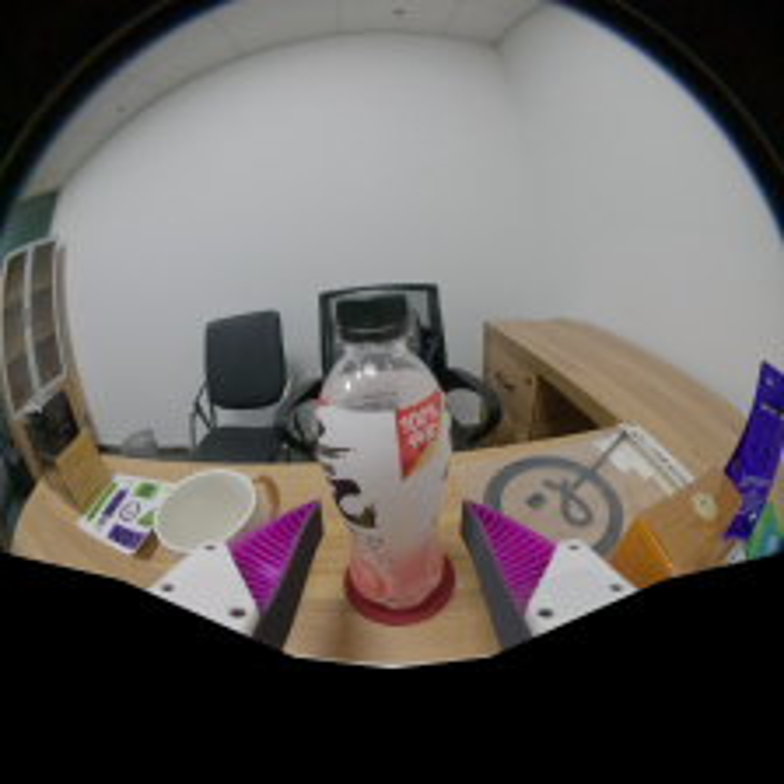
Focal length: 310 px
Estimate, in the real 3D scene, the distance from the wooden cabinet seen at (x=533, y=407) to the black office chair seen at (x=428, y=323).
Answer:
The estimated distance from the black office chair seen at (x=428, y=323) to the wooden cabinet seen at (x=533, y=407) is 18.0 inches.
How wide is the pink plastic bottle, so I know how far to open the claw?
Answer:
The pink plastic bottle is roughly 2.3 inches across.
